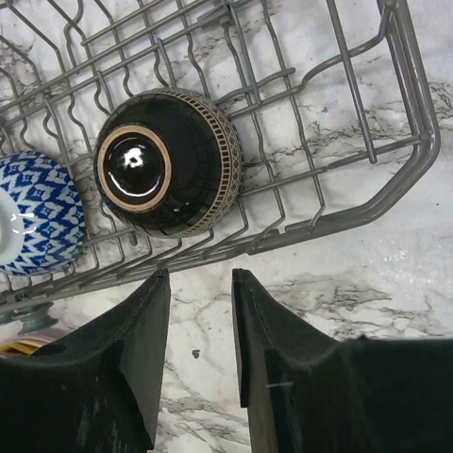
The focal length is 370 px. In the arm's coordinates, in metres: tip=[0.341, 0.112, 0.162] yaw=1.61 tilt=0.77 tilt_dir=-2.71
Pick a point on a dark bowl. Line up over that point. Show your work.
Dark bowl: at (169, 155)
Going straight down, the gripper lands at: (275, 223)
Error right in the image ≈ -0.050 m
Error up in the image ≈ 0.051 m
Image right, in the arm's axes = (cos(yaw), sin(yaw)) = (cos(1.61), sin(1.61)) = (-0.039, 0.999)
Image up, in the arm's axes = (-sin(yaw), cos(yaw)) = (-0.999, -0.039)
Move = error right × image right + error up × image up = -0.050 × (-0.039, 0.999) + 0.051 × (-0.999, -0.039) = (-0.049, -0.052) m
Goal = tip + move = (0.341, 0.112) + (-0.049, -0.052) = (0.292, 0.060) m
Length of the move = √((-0.049)² + (-0.052)²) = 0.071 m
Lined up before the move (within 0.02 m)? 0.071 ≥ 0.02, so no
